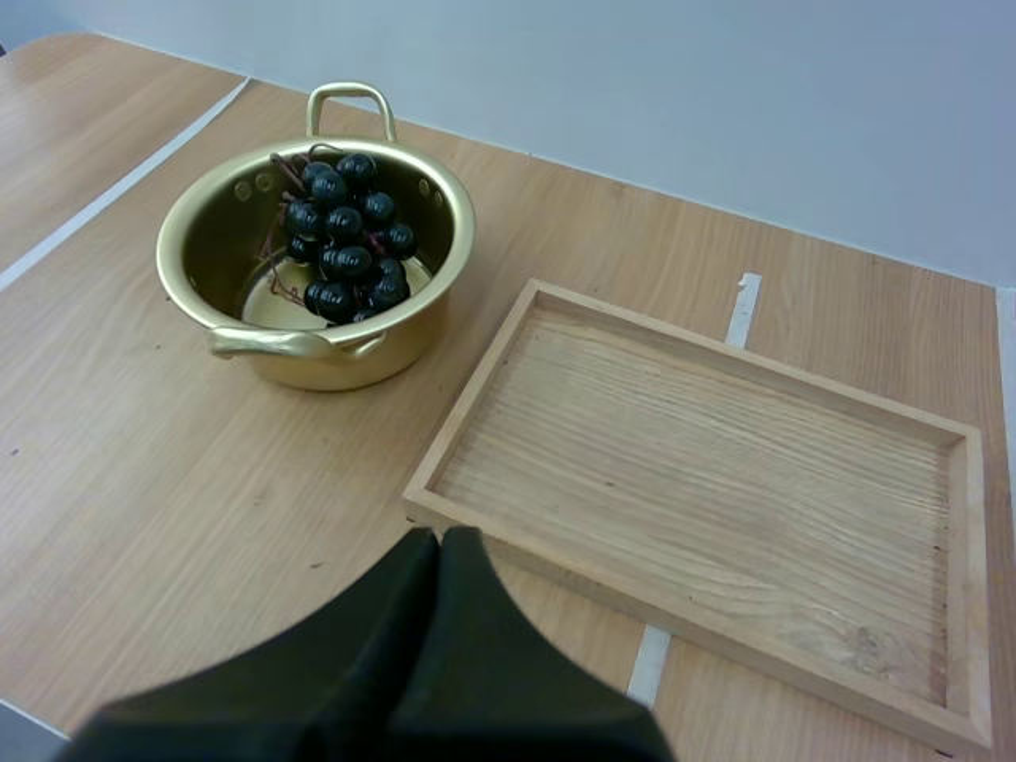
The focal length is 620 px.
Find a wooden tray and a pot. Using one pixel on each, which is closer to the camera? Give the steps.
Wooden tray: pixel (785, 516), depth ≈ 30.8 cm
Pot: pixel (213, 273), depth ≈ 35.2 cm
Compare the depths: 30.8 < 35.2
Answer: wooden tray
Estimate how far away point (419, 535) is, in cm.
10.9
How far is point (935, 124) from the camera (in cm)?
35.8
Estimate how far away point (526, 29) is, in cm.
41.0
